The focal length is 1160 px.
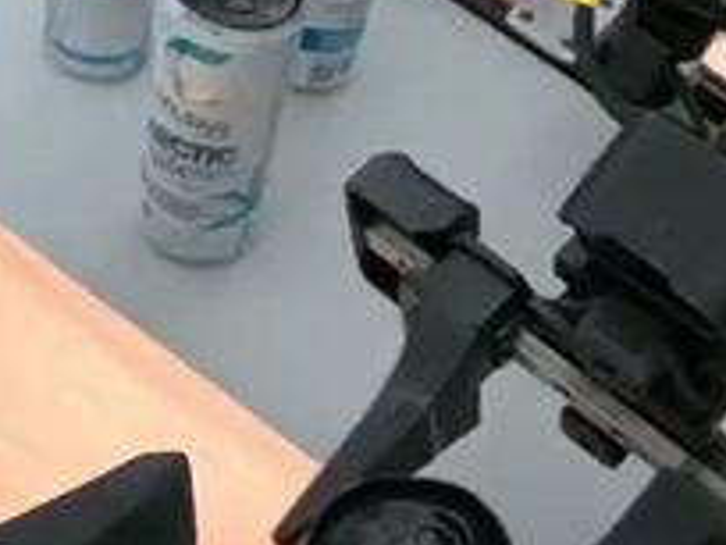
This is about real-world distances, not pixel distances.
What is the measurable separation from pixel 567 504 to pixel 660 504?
25.9cm

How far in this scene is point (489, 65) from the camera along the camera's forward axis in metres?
0.684

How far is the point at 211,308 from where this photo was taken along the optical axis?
0.549 m

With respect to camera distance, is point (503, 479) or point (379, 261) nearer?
point (379, 261)

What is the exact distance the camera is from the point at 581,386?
11.86 inches

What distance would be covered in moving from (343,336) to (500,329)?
25.1cm

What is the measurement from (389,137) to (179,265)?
0.145m

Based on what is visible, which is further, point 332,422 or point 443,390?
point 332,422

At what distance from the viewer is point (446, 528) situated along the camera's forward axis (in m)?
0.279

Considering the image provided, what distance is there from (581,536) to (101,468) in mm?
215

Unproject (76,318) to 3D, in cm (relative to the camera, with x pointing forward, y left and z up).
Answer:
(48.4, 11.5, -1.9)

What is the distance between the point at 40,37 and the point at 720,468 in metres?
0.461

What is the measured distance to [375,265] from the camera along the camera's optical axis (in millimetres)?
331

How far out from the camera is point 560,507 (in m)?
0.523

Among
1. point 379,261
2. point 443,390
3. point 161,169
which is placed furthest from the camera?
point 161,169

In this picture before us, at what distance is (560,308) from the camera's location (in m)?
0.304

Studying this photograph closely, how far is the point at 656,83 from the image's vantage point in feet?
2.178

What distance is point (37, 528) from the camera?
0.090m

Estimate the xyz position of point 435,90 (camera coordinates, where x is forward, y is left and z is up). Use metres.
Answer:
(0.663, -0.044, 0.103)

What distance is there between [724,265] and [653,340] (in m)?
0.040

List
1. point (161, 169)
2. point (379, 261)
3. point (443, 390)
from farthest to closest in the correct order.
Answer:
point (161, 169) > point (379, 261) > point (443, 390)

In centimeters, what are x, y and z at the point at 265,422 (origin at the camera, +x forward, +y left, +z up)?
(51.9, 4.2, -6.7)
